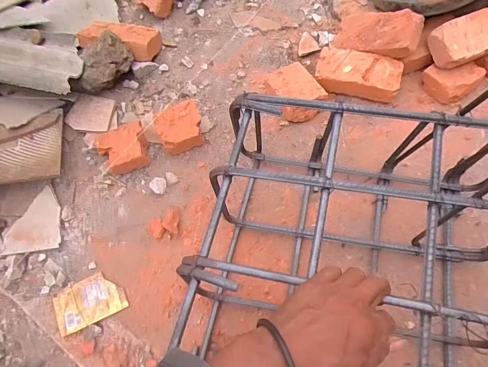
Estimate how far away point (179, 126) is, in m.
0.618
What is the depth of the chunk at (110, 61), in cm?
69.9
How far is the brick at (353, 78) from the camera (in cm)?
68.0
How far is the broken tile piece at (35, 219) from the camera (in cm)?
59.6
